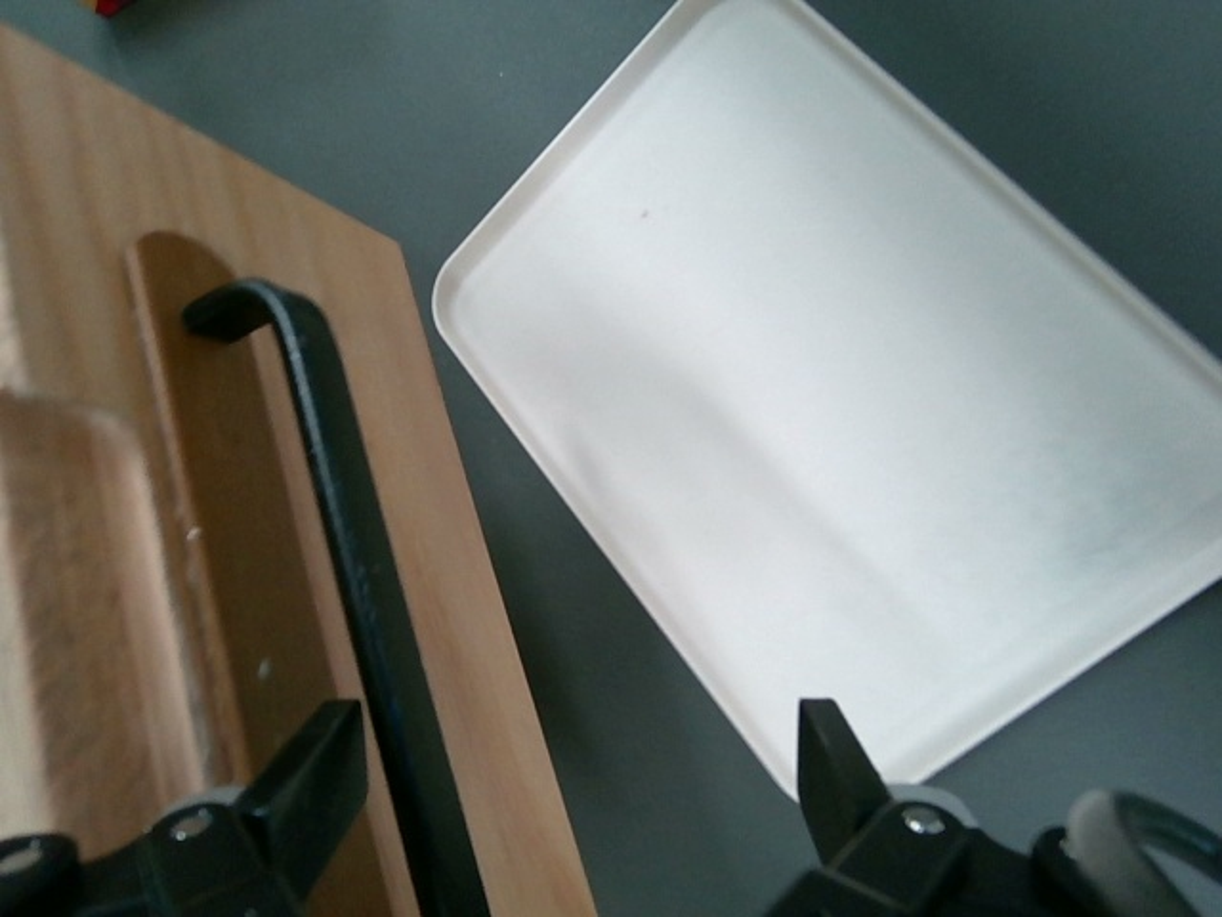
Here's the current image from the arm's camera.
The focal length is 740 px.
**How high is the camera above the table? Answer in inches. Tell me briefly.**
It's 15.1 inches up.

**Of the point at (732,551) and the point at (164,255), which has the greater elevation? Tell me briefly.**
It's the point at (164,255).

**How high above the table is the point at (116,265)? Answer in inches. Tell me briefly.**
It's 10.7 inches up.

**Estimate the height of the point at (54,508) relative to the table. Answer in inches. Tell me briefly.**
Its height is 11.4 inches.

